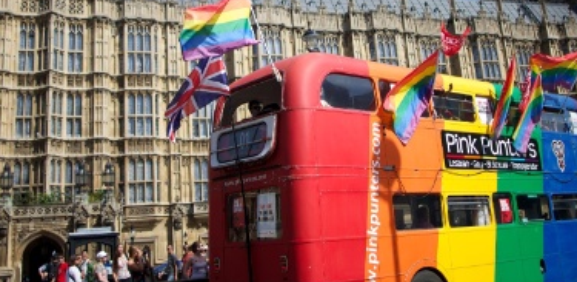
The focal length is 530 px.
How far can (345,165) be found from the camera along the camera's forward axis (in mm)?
8720

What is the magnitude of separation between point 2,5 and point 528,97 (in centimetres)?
2978

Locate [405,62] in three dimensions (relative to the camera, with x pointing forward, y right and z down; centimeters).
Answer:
(3950, 875, -586)

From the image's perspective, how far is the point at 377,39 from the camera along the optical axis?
39162 mm

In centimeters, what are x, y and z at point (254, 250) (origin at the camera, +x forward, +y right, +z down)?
(877, -55, 180)

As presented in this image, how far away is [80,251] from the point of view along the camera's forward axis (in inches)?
598

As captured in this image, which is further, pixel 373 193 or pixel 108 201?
pixel 108 201

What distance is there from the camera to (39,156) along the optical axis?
29.5m

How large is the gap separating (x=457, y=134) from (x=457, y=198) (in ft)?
4.36

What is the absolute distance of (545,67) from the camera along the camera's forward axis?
14.1 metres

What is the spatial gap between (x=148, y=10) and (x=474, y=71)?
25750 millimetres

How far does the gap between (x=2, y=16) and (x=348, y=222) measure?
29.4m

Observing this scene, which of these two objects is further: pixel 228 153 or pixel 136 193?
pixel 136 193

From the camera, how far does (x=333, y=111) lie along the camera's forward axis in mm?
8765

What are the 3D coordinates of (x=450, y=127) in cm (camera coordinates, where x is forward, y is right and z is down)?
(1059, 324, -28)

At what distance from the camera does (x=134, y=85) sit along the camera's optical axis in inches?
1268

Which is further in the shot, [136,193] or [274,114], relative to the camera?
[136,193]

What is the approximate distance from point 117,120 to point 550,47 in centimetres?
3655

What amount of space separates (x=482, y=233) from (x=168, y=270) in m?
12.1

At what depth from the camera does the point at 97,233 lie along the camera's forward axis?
61.6 feet

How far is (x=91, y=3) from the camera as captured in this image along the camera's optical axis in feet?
107
